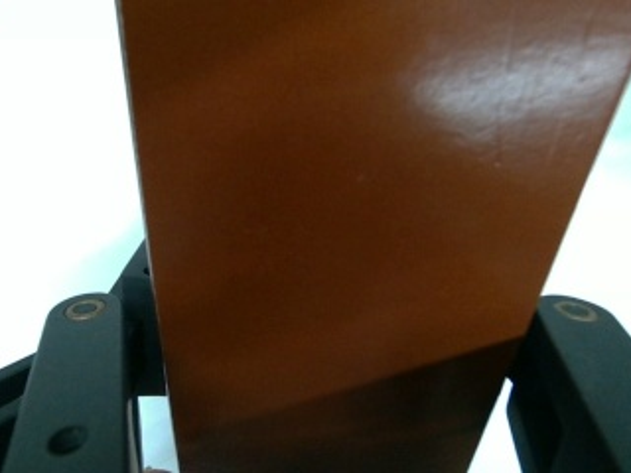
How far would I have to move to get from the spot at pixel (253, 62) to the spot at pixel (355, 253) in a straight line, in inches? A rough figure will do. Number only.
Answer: 1
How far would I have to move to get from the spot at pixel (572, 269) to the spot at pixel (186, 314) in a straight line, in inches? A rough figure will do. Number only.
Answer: 6
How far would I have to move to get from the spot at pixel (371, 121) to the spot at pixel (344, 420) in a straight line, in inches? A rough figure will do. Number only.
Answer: 2
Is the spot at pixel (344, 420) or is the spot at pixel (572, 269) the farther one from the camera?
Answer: spot at pixel (572, 269)
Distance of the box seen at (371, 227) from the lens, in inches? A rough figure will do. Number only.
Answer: 2
